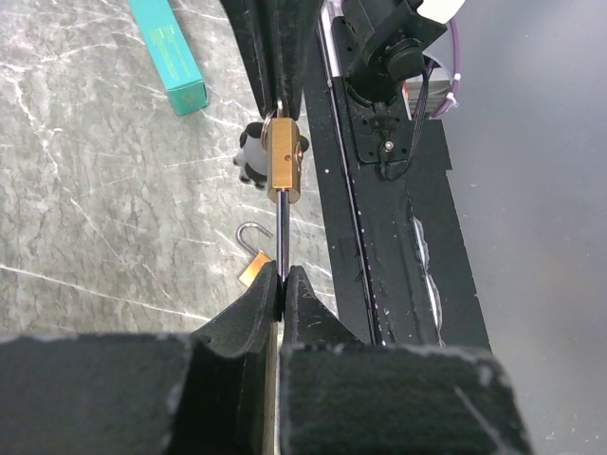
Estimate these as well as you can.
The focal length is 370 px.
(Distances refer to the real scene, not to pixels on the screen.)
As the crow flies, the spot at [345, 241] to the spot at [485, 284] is 6.4 inches.
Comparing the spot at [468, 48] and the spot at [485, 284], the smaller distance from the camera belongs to the spot at [485, 284].
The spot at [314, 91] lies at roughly 17.9 inches from the camera.
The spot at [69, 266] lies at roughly 14.7 inches from the camera.
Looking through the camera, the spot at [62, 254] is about 14.8 inches away.
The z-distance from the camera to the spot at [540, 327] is 15.9 inches.
